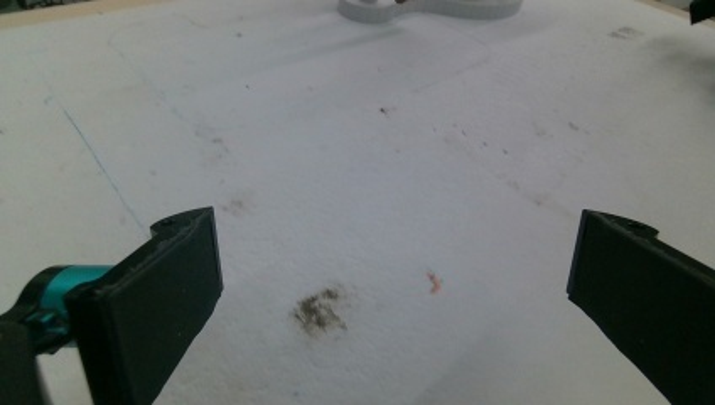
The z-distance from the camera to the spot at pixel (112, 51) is 11.0 inches.
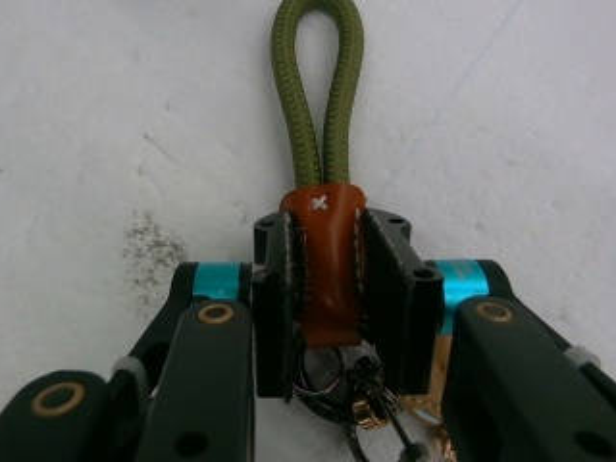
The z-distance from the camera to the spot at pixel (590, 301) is 4.5 inches.
